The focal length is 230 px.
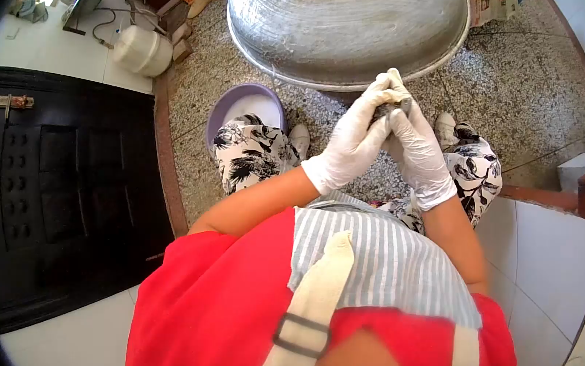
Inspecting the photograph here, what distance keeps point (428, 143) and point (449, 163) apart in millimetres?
180

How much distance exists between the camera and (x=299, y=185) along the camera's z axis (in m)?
0.282

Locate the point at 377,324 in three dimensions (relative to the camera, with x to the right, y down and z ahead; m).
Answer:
(0.064, 0.110, 0.140)

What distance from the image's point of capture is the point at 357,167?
26.1 cm

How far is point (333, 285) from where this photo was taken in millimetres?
150

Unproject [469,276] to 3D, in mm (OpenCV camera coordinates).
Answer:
(251, 135, 228)

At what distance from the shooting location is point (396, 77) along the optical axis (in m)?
0.252

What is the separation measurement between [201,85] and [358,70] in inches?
40.00

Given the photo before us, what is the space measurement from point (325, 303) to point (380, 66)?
1.074 feet

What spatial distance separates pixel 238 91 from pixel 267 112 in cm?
14.7

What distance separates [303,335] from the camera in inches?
4.90

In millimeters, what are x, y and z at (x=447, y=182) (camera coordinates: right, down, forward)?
(196, 0, 236)

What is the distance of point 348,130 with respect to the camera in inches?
10.02

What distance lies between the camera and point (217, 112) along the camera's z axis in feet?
2.840

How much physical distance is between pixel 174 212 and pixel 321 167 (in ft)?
3.736

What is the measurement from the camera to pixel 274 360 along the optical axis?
111 mm

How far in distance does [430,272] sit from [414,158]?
0.133 meters

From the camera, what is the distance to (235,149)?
17.71 inches
